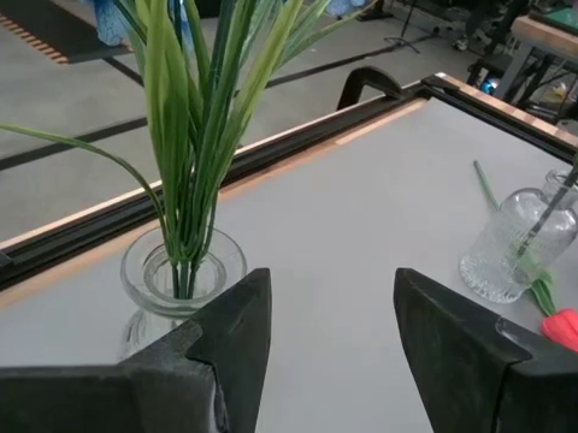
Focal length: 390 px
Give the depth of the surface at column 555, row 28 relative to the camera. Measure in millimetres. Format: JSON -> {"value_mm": 1696}
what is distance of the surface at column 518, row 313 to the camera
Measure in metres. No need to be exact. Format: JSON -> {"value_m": 0.37}
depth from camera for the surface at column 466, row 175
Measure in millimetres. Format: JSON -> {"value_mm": 542}
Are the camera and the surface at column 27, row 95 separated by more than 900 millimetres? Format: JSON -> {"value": true}
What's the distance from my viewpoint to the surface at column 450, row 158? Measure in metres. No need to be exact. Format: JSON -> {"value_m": 0.57}
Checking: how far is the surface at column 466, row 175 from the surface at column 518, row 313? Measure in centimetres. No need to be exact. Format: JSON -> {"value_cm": 23}
